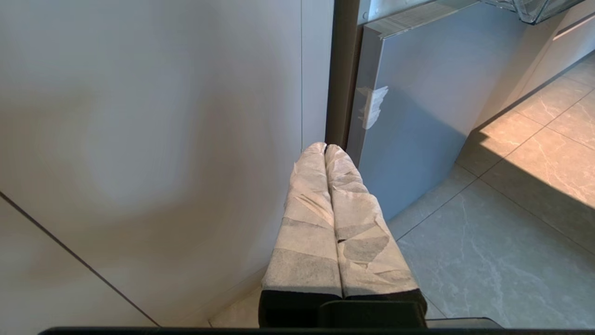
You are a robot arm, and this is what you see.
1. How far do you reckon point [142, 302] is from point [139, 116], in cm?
47.9
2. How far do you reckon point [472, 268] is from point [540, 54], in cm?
95.5
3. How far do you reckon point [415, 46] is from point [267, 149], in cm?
33.2
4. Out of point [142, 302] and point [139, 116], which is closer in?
point [139, 116]
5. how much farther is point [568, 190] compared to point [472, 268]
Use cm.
21.3
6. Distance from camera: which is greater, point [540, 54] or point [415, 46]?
point [540, 54]
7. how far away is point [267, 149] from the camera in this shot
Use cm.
60.9
